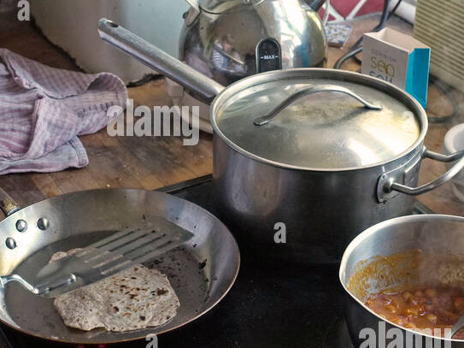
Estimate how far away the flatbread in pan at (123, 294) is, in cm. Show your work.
Endpoints: (67, 327), (171, 285)
Physical size ≈ 11.3 cm
Size in pixels = sqrt((171 - 67)^2 + (327 - 285)^2) = 112 px
Focal length ≈ 930 px
Depth = focal length * physical size / size in pixels = 930 * 11.3 / 112 = 93.8 cm
